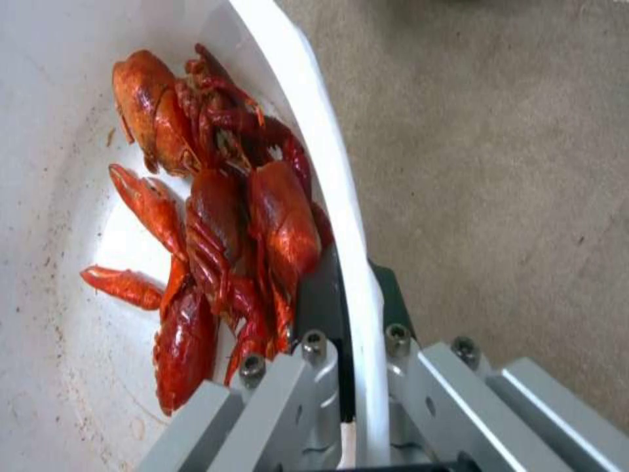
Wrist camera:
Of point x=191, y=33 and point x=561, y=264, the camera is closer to point x=191, y=33.
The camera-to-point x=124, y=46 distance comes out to 6.3 inches.
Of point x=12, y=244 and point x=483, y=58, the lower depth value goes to point x=12, y=244.
